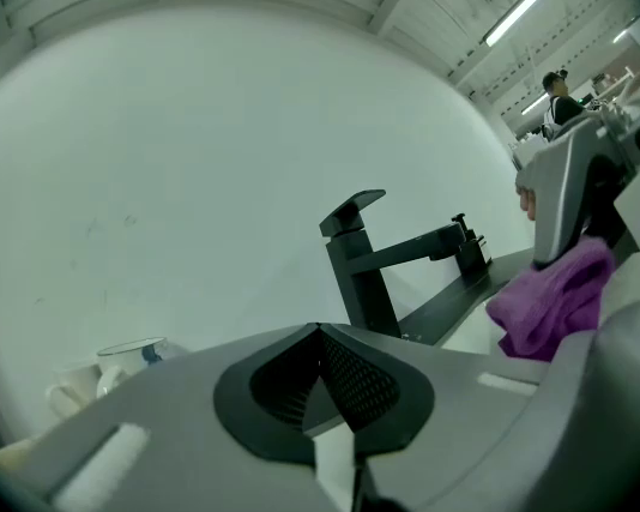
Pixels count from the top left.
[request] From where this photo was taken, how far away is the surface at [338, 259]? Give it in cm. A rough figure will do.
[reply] 22 cm.
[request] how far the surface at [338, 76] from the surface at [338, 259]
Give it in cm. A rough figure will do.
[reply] 58 cm.
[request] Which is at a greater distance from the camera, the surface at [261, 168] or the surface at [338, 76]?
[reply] The surface at [338, 76].
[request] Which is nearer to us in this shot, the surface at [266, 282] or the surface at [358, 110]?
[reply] The surface at [266, 282].
